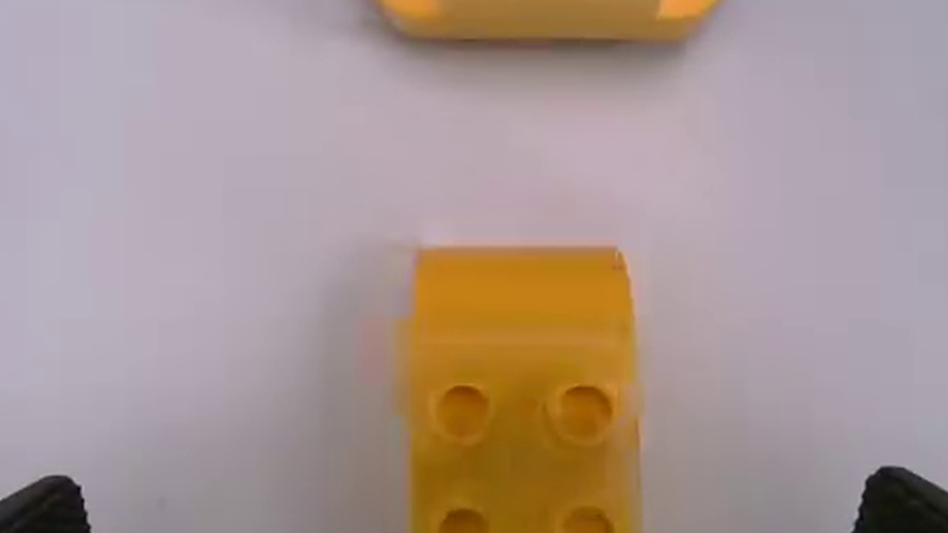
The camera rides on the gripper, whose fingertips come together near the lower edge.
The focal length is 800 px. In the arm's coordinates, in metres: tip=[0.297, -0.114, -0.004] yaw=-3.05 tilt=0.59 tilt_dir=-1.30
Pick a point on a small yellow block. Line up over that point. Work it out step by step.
Small yellow block: at (526, 497)
Going straight down, the gripper lands at: (485, 495)
Gap right in the picture: about 0.005 m
Gap up in the picture: about 0.000 m
Picture right, in the arm's axes = (cos(yaw), sin(yaw)) = (cos(-3.05), sin(-3.05)) = (-0.996, -0.091)
Picture up, in the arm's axes = (-sin(yaw), cos(yaw)) = (0.091, -0.996)
Move = gap right * picture right + gap up * picture up = 0.005 * (-0.996, -0.091) + 0.000 * (0.091, -0.996) = (-0.005, 0.000) m
Goal = tip + move = (0.297, -0.114) + (-0.005, 0.000) = (0.292, -0.114) m
Length of the move = sqrt((-0.005)^2 + 0.000^2) = 0.005 m
Lined up before moving (within 0.02 m)? 0.005 < 0.02, so yes
